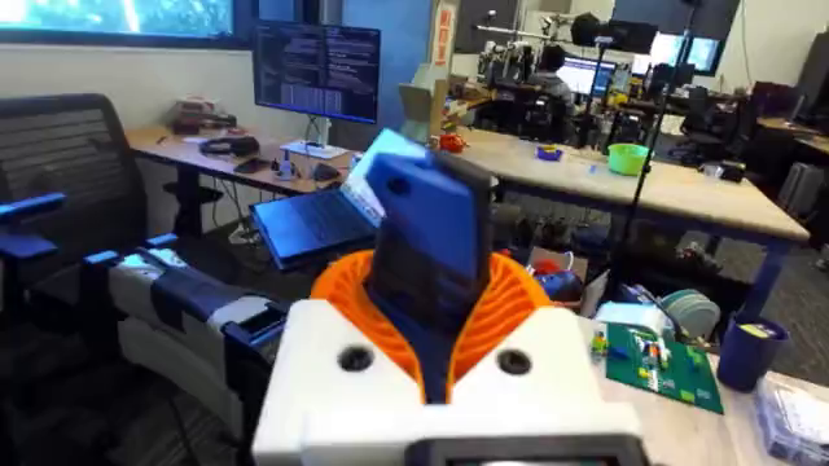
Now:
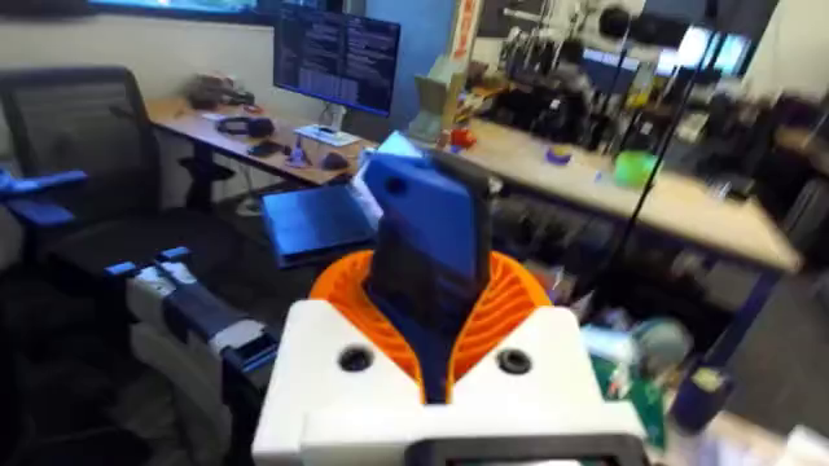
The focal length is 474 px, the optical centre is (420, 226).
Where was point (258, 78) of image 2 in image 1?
[239, 100]
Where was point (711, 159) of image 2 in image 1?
[698, 149]
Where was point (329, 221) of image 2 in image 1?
[326, 224]
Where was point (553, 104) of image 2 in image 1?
[539, 102]
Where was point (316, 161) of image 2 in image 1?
[306, 173]
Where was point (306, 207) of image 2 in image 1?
[300, 212]
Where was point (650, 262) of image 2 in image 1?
[655, 246]
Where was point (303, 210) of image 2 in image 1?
[298, 214]
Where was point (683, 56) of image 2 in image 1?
[655, 56]
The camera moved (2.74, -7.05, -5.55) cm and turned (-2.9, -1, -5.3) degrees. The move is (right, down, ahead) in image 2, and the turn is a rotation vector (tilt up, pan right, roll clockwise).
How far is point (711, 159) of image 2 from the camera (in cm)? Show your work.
Same point in image 1: (698, 149)
Lens distortion: small
With the camera's turn undone = (698, 149) rotated by (2.9, 1, 5.3) degrees = (719, 150)
Parallax in y = 150 − 159 = -9 px, too small to triangulate
Estimated depth ≈ 489.0 cm
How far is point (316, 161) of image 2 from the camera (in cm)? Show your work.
Same point in image 1: (306, 173)
Lens distortion: small
With the camera's turn undone = (306, 173) rotated by (2.9, 1, 5.3) degrees = (320, 139)
Parallax in y = 139 − 161 = -22 px
Pixels from centre = 139 − 226 = -87 px
Depth = (focal length × move down − pixels from centre × move ahead) / parallax = (474 × (-7.05) − (-87) × (-5.55)) / (-22) = (-3341.7 − 482.85) / (-22) = -3824.55 / (-22) = 173.8 cm
